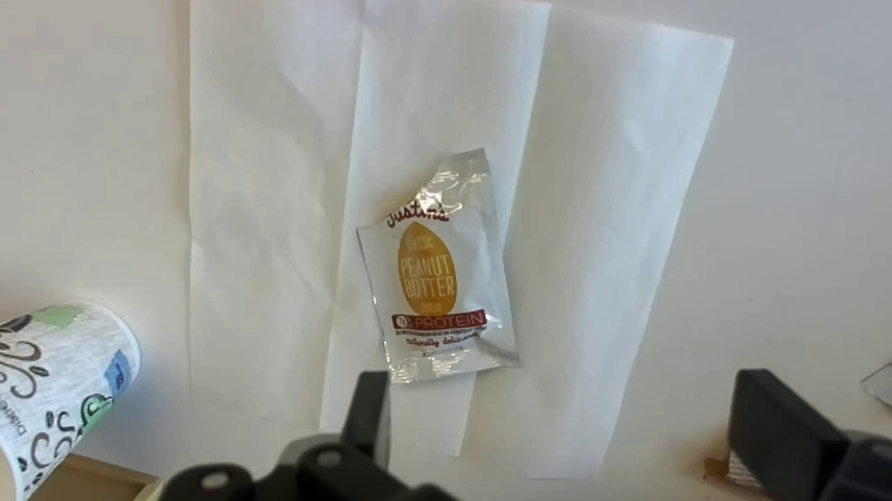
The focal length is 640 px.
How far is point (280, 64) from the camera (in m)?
0.293
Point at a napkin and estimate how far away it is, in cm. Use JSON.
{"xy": [597, 213], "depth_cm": 30.1}
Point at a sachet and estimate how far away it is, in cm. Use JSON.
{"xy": [441, 343], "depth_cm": 32.7}
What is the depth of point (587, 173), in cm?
29.5
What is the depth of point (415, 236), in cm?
30.9
